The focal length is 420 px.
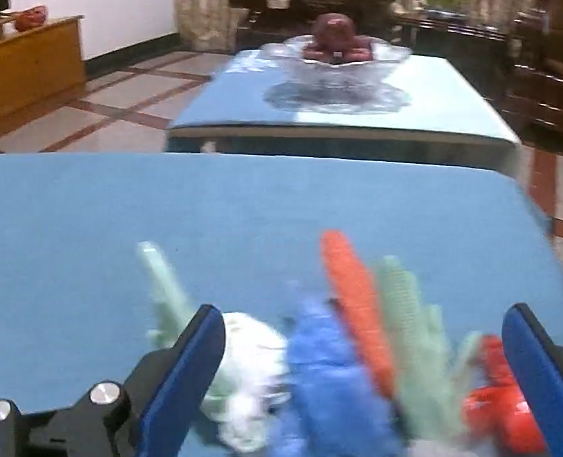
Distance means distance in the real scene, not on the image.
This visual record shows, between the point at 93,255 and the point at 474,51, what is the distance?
210.9 centimetres

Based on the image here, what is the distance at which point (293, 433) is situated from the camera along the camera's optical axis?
202mm

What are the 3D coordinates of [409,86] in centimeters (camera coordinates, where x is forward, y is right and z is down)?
(78.9, 25.6, -29.3)

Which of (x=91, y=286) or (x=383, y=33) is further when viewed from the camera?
(x=383, y=33)

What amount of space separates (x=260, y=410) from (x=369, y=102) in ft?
1.99

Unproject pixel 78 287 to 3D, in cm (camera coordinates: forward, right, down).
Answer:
(35.1, -19.1, 5.6)

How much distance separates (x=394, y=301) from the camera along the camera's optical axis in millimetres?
230

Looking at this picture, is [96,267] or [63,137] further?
[63,137]

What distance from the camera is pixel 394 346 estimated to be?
21.8cm

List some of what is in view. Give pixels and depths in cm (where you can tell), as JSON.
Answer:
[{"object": "blue bag", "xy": [328, 383], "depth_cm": 18.9}, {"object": "orange packet", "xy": [358, 309], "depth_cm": 23.6}, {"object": "glass fruit bowl", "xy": [335, 73]}, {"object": "red wrapper", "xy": [497, 403], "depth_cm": 19.9}]

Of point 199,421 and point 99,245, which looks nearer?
point 199,421

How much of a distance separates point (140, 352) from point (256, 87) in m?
0.63

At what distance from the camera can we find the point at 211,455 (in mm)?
224

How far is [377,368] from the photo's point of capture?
200 mm

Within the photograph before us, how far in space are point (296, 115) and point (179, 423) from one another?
604 millimetres

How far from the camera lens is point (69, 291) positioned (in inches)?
13.66

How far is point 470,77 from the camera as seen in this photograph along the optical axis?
76.50 inches

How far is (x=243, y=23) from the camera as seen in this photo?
2.33m
